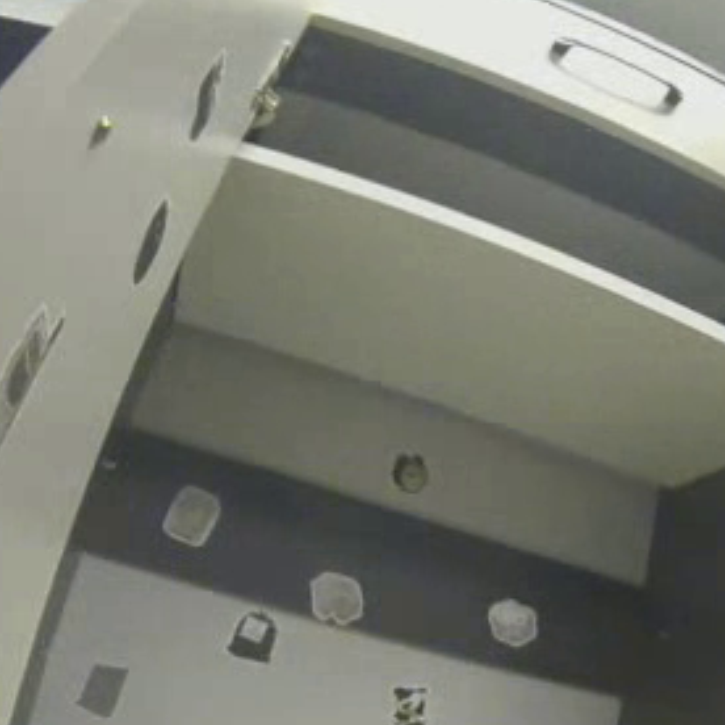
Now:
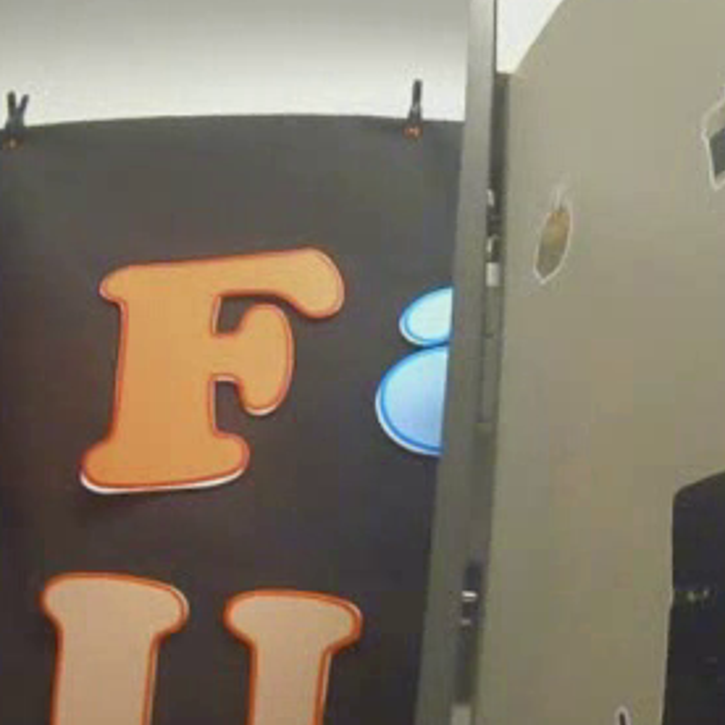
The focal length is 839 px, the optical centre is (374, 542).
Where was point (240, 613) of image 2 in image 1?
out of view
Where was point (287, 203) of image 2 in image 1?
hidden
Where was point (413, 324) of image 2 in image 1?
hidden
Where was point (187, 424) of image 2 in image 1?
out of view
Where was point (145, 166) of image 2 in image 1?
out of view
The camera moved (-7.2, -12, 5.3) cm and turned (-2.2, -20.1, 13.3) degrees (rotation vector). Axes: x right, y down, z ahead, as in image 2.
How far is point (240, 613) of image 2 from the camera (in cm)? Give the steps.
Same point in image 1: out of view, so can't triangulate
Depth ≈ 82.8 cm
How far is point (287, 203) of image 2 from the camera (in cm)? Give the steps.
Same point in image 1: hidden, so can't triangulate
Depth ≈ 92.0 cm
